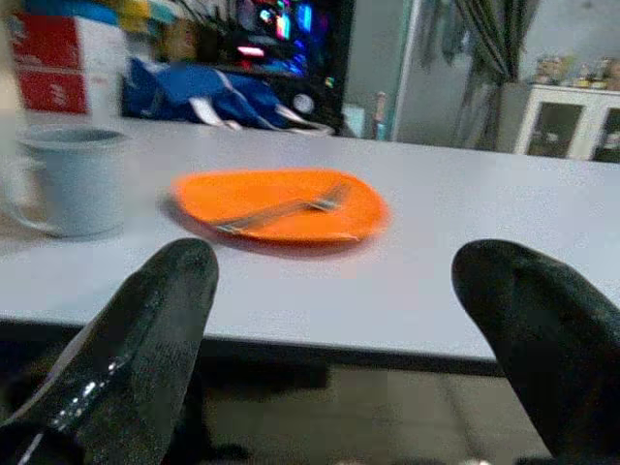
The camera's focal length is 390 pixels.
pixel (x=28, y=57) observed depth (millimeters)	806
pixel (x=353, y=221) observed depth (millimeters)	382
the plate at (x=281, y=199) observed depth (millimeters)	428
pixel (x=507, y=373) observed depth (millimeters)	85
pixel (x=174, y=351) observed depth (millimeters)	72
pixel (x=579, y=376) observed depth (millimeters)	64
